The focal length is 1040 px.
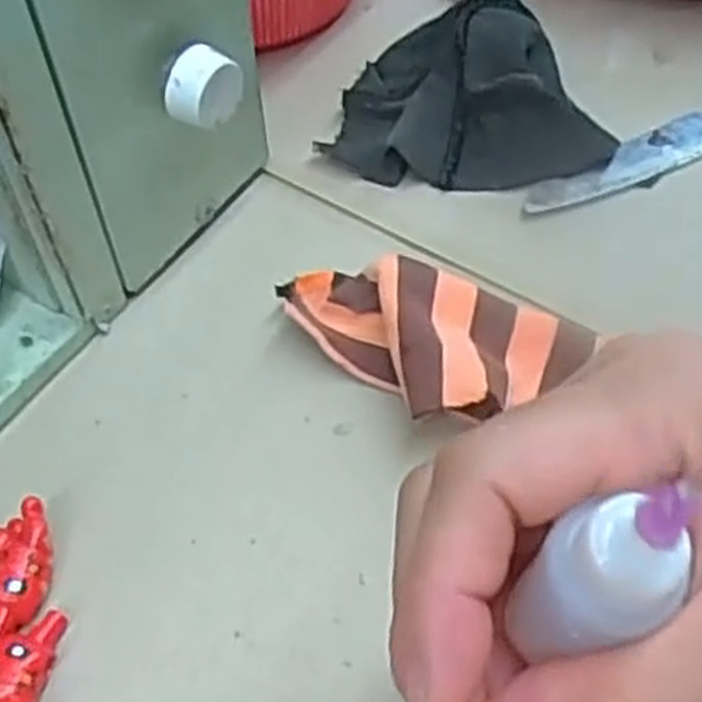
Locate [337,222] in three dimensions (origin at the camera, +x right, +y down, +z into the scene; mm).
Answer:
(-5, -50, 400)

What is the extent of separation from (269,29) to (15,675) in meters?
0.28

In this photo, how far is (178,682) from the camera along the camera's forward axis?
301 mm

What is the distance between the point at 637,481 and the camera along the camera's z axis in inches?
6.98

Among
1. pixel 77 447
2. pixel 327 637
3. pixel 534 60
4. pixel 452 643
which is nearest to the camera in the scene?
pixel 452 643

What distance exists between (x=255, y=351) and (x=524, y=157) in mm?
130

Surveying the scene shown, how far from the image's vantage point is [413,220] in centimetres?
40.3

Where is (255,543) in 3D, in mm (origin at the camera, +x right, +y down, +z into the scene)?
(-29, 59, 324)

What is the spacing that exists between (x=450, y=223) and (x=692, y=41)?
6.05 inches

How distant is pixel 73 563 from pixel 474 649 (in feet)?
0.58

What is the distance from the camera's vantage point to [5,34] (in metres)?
0.27

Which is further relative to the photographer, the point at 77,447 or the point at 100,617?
the point at 77,447

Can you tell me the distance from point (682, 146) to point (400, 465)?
0.18 meters

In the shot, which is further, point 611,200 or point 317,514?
point 611,200

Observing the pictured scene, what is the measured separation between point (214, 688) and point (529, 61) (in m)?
0.25

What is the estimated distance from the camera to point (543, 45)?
1.311 feet

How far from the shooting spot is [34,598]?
0.31 metres

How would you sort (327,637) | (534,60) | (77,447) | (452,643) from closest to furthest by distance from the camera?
(452,643) < (327,637) < (77,447) < (534,60)

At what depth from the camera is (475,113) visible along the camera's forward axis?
0.40 meters

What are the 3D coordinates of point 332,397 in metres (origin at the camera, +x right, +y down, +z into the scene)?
(-0.006, 0.015, 0.355)

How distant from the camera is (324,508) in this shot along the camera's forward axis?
0.33 metres

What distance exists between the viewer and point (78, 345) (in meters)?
0.36

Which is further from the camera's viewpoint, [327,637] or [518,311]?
[518,311]
